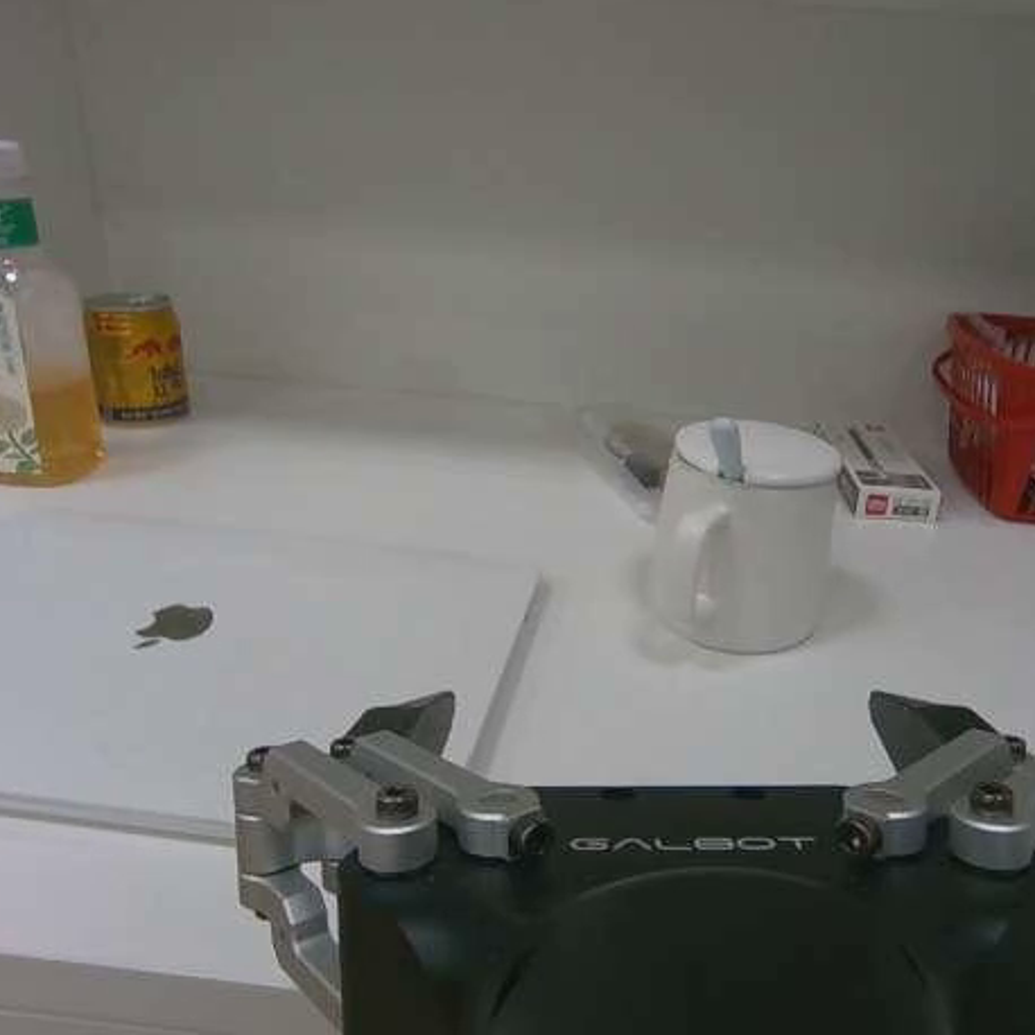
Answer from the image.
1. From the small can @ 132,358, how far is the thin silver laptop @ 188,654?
roughly 347 millimetres
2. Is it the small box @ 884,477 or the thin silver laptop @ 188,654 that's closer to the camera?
The thin silver laptop is closer.
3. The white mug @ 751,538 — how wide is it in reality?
The white mug @ 751,538: about 88 millimetres.
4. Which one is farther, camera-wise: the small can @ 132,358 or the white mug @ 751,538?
The small can, I'd say.
